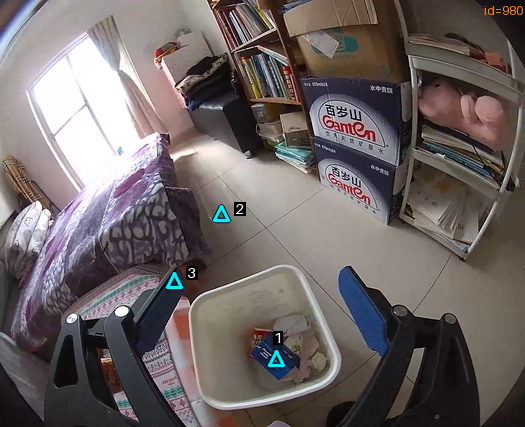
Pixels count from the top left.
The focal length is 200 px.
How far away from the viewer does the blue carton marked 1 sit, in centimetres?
38.7 centimetres

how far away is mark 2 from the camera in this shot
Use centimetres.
96.0 centimetres

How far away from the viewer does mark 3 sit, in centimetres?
9.8 centimetres

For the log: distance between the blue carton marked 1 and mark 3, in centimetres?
42.5 centimetres

